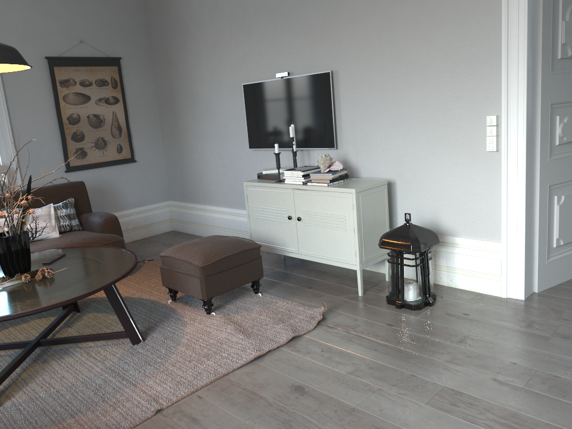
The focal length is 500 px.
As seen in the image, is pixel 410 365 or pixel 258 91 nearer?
pixel 410 365

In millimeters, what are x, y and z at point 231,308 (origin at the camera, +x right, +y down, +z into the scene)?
(-372, 665, 3386)

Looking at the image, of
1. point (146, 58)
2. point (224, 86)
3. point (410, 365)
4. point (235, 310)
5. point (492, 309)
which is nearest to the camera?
point (410, 365)

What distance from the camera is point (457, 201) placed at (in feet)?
11.0

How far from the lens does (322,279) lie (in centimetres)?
384

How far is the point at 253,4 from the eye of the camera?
432cm

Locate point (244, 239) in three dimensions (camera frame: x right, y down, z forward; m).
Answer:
(-0.30, 0.21, 3.57)

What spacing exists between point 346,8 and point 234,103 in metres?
1.52

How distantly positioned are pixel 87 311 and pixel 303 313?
1.59 m

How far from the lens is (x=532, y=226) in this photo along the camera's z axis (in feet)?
10.3

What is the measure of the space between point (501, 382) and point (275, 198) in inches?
82.8

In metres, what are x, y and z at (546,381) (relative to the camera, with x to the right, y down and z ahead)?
(1.19, 0.78, 2.26)

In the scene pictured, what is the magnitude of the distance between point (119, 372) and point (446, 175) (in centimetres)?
238

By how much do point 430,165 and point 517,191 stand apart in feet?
1.99

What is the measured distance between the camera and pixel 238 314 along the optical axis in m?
3.28

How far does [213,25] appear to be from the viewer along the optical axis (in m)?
4.75

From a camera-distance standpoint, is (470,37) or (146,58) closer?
(470,37)

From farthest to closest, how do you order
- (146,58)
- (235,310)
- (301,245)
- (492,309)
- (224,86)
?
(146,58) → (224,86) → (301,245) → (235,310) → (492,309)

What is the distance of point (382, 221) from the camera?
3.54 m

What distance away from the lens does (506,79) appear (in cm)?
292

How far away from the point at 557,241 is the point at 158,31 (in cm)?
440

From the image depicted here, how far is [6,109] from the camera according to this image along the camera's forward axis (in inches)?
181

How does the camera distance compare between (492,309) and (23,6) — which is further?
(23,6)
